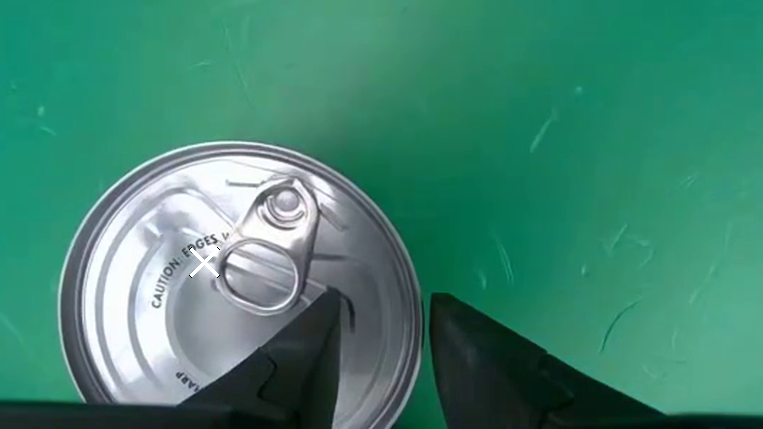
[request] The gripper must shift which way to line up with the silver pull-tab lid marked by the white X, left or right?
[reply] Left
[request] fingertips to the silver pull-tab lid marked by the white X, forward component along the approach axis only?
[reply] 0.011 meters
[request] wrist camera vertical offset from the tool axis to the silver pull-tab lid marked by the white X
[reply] Up by 0.008 meters
